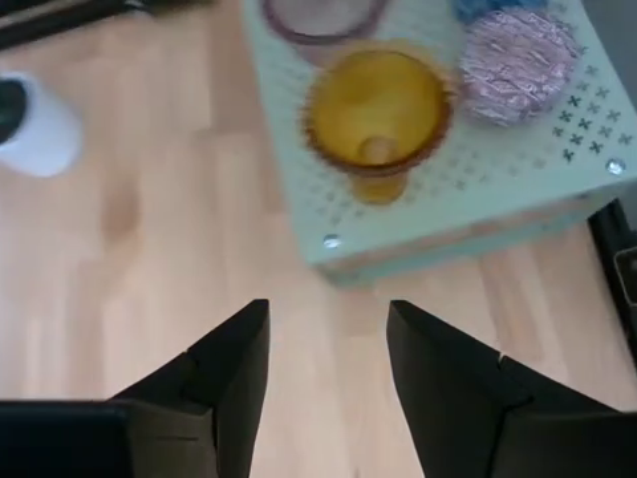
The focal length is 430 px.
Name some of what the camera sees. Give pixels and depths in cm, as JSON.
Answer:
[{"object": "amber candle holder", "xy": [377, 113], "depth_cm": 20.3}]

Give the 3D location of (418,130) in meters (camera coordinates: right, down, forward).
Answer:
(0.044, -0.048, 0.196)

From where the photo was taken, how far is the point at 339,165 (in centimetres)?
20.2

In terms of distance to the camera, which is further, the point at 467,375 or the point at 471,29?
the point at 471,29

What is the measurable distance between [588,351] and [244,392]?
1.239ft

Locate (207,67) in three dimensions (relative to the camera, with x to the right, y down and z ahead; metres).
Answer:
(-0.128, -0.198, 0.489)

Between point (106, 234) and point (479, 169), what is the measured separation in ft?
1.253

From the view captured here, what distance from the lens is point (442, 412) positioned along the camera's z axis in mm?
78

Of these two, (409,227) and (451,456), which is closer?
(451,456)

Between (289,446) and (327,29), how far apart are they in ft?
1.092

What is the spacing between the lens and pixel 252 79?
47.5 cm

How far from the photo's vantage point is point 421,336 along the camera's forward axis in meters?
0.085

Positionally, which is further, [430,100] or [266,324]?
[430,100]

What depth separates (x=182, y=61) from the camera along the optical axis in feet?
1.628

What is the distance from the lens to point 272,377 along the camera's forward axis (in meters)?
0.395

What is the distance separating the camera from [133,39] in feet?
1.693

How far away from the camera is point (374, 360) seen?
1.266 ft

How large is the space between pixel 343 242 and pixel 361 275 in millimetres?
135
